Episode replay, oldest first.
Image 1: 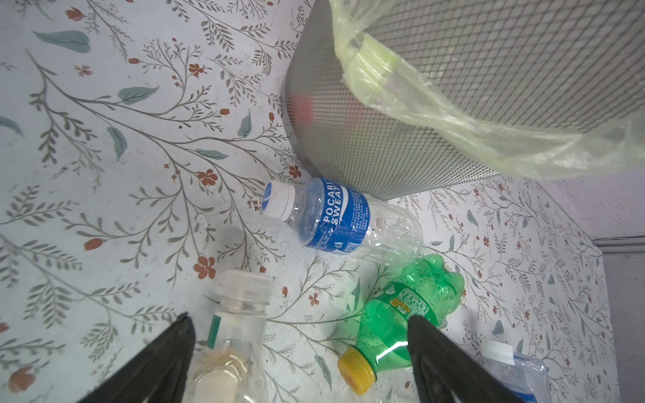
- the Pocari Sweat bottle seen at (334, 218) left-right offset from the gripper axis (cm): 2.2 right
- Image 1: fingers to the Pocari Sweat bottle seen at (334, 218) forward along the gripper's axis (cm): 9.6
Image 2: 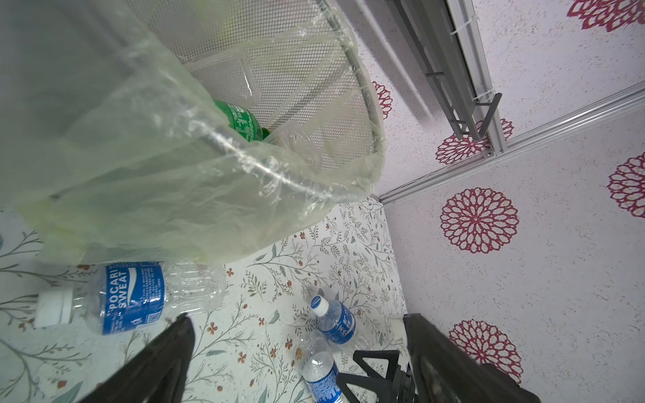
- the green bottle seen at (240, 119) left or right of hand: left
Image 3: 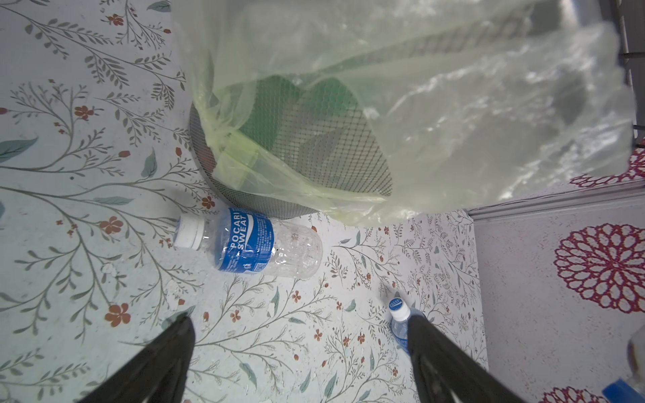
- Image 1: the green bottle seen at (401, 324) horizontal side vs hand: right
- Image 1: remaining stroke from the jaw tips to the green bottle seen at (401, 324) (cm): 7.0
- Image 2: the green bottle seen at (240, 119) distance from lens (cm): 23.6
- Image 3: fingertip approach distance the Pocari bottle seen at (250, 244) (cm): 11.5
